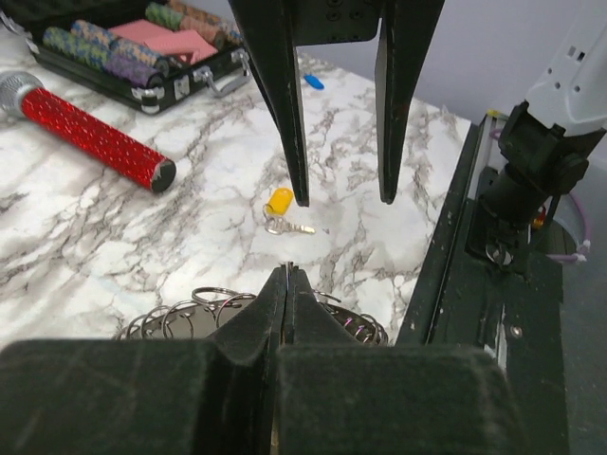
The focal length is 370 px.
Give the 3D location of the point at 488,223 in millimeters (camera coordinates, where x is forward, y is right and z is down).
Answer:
(462, 228, -11)

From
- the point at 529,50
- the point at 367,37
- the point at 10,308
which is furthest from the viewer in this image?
the point at 529,50

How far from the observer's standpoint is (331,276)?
36.6cm

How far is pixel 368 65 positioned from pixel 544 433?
656 millimetres

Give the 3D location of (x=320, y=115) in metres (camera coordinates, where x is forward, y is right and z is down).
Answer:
(0.574, 0.022, -0.181)

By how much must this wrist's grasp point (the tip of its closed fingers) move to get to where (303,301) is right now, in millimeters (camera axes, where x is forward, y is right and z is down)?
(-43, 6, 1)

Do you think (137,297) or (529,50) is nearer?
(137,297)

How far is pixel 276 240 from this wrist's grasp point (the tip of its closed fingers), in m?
0.24

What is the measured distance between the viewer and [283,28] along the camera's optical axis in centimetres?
12.1

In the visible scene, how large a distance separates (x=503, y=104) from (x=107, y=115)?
25.96 inches

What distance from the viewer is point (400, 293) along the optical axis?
36.9 centimetres

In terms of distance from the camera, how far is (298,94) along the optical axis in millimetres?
135

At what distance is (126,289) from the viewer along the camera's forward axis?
1.027 feet

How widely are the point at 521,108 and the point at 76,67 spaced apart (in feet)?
1.80

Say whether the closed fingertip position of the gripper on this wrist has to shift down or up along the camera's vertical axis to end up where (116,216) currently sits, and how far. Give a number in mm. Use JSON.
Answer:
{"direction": "up", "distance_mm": 34}

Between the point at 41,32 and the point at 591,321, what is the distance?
0.77m

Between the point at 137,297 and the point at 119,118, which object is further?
the point at 119,118

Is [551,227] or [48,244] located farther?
[551,227]

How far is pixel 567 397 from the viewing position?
0.32 meters

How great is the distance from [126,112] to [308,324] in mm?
491

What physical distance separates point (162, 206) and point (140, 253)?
0.06m

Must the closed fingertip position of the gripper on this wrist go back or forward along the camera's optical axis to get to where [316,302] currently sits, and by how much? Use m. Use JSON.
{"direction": "back", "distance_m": 0.043}

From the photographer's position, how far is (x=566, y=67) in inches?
13.45

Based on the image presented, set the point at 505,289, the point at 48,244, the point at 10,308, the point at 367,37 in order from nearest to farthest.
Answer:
the point at 367,37, the point at 10,308, the point at 48,244, the point at 505,289

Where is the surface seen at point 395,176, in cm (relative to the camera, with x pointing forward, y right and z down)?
(15.0, 3.6, -2.2)

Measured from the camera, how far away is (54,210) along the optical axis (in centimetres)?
35.3

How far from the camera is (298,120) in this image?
0.14 meters
